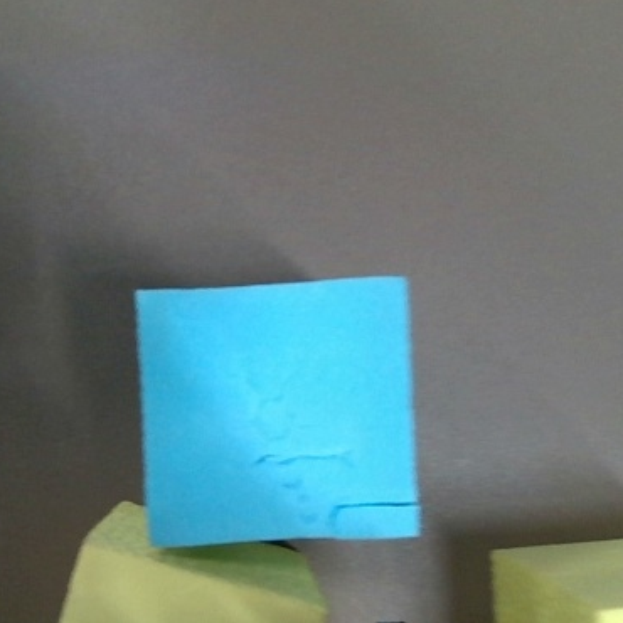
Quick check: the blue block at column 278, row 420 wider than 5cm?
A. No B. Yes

B. Yes

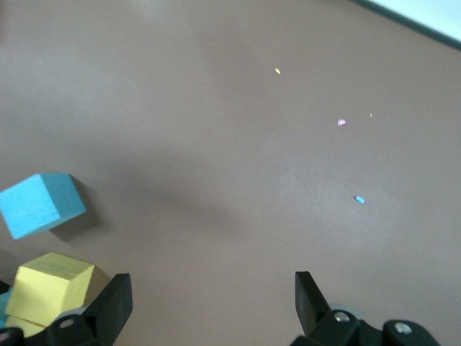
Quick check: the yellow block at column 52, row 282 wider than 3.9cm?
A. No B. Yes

B. Yes

